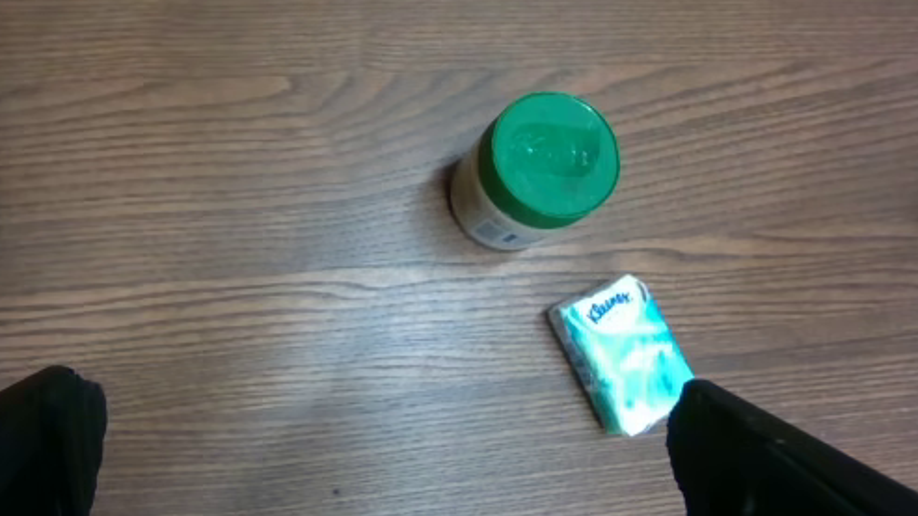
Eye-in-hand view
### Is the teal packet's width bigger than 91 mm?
no

